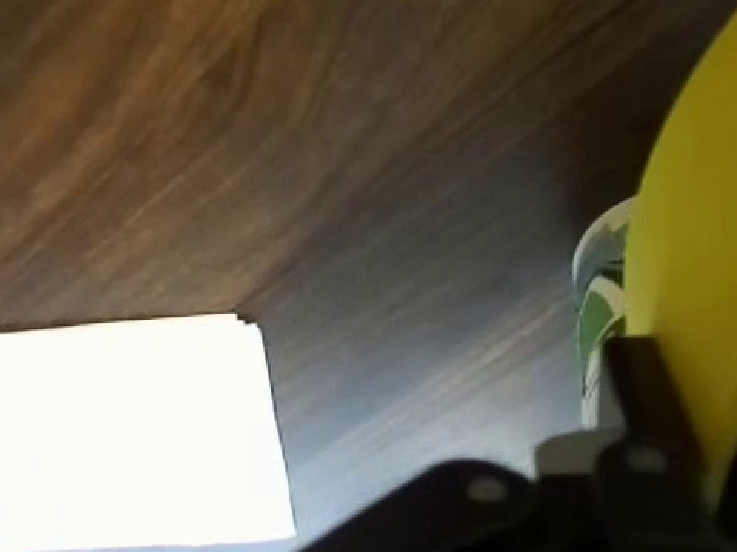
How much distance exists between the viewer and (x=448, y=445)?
1.453 ft

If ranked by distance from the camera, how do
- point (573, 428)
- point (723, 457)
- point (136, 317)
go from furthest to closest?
point (573, 428) → point (136, 317) → point (723, 457)

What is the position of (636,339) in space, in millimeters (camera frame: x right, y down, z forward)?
(39, 9, 160)

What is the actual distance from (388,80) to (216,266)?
0.298 feet

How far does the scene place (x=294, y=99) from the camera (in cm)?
33.5

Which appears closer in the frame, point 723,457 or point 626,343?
point 723,457

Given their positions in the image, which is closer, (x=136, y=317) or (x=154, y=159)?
(x=154, y=159)

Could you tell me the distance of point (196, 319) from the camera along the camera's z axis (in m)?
0.392

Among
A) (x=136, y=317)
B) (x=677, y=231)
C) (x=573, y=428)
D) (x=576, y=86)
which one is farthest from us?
(x=573, y=428)

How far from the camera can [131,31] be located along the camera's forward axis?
320 mm

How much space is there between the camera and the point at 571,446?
139 mm

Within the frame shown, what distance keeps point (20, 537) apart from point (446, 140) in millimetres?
253

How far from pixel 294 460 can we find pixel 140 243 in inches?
4.77

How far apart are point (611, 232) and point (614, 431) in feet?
0.730

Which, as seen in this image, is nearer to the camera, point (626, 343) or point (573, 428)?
point (626, 343)

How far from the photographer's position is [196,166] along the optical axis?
351 mm

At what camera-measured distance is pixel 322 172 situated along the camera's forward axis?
35.3 cm

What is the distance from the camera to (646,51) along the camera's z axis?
0.326 m

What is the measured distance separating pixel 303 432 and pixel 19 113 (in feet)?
0.539

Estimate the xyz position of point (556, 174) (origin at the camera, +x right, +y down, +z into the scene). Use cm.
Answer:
(6.0, -3.2, 35.5)

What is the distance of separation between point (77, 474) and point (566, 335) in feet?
0.641

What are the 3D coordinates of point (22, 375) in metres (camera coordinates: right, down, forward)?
(-0.121, 0.035, 0.409)

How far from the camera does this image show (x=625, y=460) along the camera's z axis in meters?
0.124
